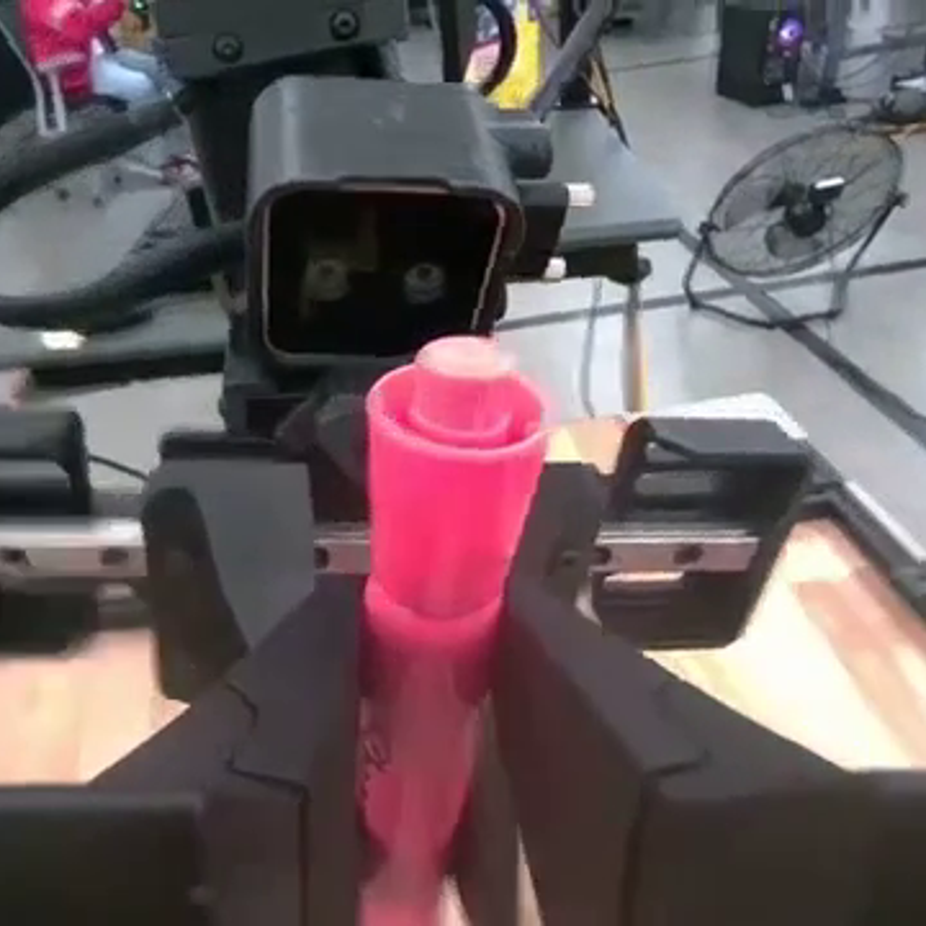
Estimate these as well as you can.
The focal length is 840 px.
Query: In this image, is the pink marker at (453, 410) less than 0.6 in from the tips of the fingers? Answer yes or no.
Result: No
